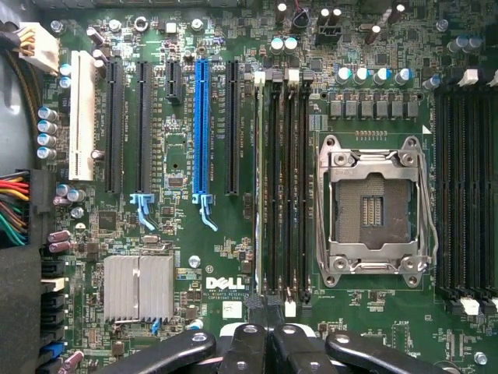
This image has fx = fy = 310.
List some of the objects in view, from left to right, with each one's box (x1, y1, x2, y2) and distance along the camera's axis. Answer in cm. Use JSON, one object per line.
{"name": "cylindrical capacitor", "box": [37, 120, 58, 135], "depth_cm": 20.8}
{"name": "cylindrical capacitor", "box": [37, 106, 58, 122], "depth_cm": 20.8}
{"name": "cylindrical capacitor", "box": [37, 133, 57, 147], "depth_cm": 20.8}
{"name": "cylindrical capacitor", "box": [37, 146, 57, 160], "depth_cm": 20.8}
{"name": "cylindrical capacitor", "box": [47, 230, 71, 243], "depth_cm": 21.0}
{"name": "cylindrical capacitor", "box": [67, 189, 86, 203], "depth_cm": 20.7}
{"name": "white PCI slot", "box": [68, 51, 95, 181], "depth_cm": 20.4}
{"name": "cylindrical capacitor", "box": [86, 26, 104, 47], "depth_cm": 20.6}
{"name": "black PCIe slot", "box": [104, 60, 124, 193], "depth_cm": 20.6}
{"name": "black PCIe slot", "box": [135, 62, 153, 193], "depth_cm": 20.7}
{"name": "blue PCIe slot", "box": [192, 59, 217, 231], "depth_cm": 20.2}
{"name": "black PCIe slot", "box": [225, 62, 240, 195], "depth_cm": 21.0}
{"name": "cylindrical capacitor", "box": [270, 37, 284, 55], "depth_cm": 20.7}
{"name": "cylindrical capacitor", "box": [284, 37, 297, 55], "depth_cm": 20.6}
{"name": "cylindrical capacitor", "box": [335, 67, 351, 85], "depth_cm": 20.6}
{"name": "cylindrical capacitor", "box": [353, 68, 368, 85], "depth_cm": 20.6}
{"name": "cylindrical capacitor", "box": [373, 68, 388, 86], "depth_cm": 20.5}
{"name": "cylindrical capacitor", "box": [395, 69, 411, 86], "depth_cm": 20.5}
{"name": "cylindrical capacitor", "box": [447, 35, 468, 53], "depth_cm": 20.5}
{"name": "cylindrical capacitor", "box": [462, 37, 483, 53], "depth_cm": 20.5}

